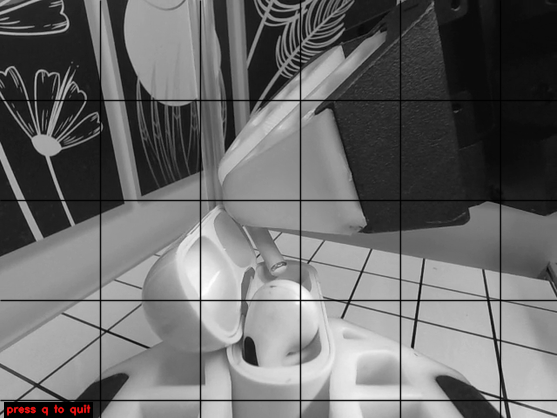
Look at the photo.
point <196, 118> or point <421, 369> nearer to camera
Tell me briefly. The closer one is point <421, 369>.
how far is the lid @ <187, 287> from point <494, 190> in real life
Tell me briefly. I get 4.0 in.
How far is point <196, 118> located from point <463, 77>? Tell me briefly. About 30.5 in, straight-line.
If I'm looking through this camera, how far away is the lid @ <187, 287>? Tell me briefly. The lid @ <187, 287> sits about 2.3 in away.
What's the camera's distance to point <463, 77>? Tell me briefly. That's 3.9 in.
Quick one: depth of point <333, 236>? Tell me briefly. 29.8 in.
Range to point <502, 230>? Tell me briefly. The depth is 25.7 in.
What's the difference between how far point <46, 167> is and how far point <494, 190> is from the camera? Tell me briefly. Looks like 15.8 in.
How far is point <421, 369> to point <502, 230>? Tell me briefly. Around 28.1 in, point to point.
